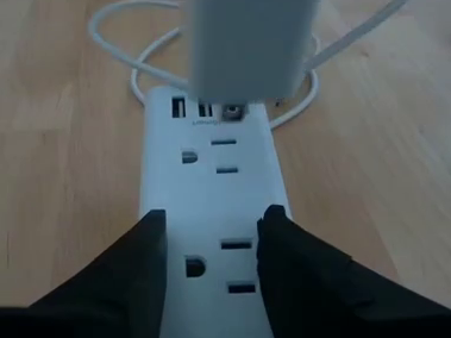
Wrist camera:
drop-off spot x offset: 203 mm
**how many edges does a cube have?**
twelve edges

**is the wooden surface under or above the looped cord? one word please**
under

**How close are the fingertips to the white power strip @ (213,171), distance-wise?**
Distance is 0.7 in.

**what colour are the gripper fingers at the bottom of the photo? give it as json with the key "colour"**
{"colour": "black"}

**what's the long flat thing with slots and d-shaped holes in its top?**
it's a power strip.

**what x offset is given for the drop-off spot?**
the drop-off spot's x offset is 203 mm.

